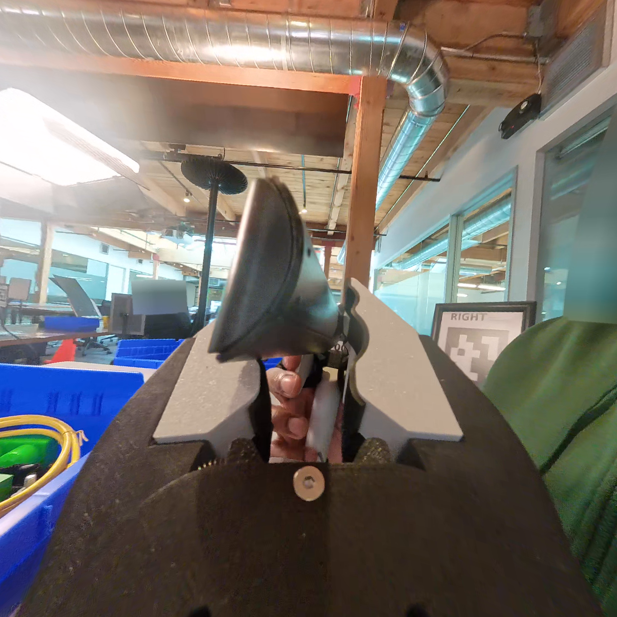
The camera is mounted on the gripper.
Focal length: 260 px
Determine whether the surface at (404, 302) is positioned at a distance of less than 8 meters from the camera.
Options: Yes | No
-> Yes
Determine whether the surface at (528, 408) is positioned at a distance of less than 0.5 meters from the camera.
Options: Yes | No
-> Yes
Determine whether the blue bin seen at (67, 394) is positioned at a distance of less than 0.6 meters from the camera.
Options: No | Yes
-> Yes
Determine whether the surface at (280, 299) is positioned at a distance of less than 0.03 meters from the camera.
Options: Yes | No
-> No
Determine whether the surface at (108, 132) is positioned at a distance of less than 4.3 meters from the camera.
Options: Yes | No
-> Yes
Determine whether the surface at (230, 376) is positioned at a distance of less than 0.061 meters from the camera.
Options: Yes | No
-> No
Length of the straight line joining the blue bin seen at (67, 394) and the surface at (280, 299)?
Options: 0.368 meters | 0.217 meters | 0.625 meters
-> 0.368 meters
